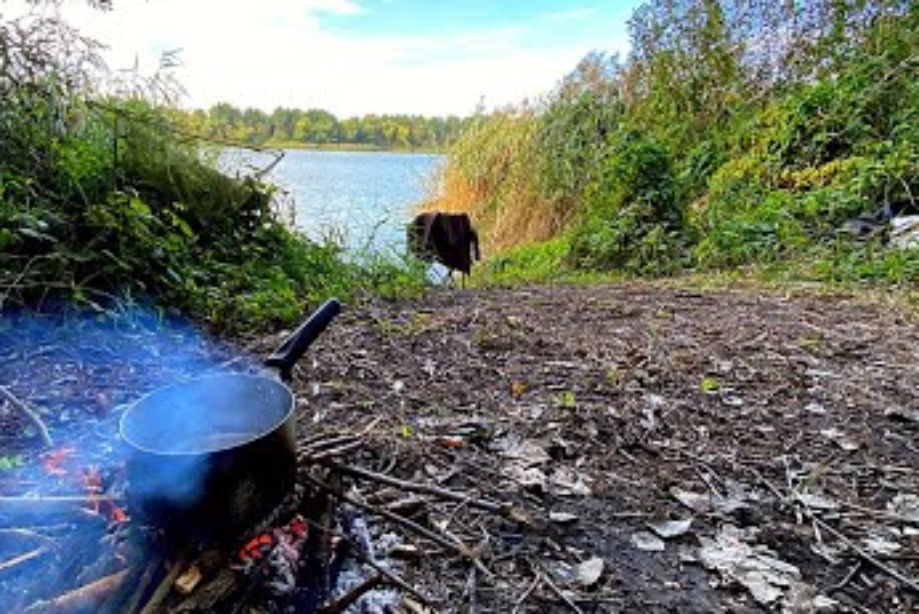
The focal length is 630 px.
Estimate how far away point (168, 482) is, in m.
0.687
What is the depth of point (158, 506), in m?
0.696
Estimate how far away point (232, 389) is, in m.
0.805
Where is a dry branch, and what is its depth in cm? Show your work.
Location: (436, 493)
Edge pixels: (328, 463), (529, 519)
Size in the image = √((529 − 328)² + (519 − 463)²) = 209 px
True size ≈ 27.0 cm
Distance = focal length × true size / size in the image = 630 × 27.0 / 209 = 81.4 cm
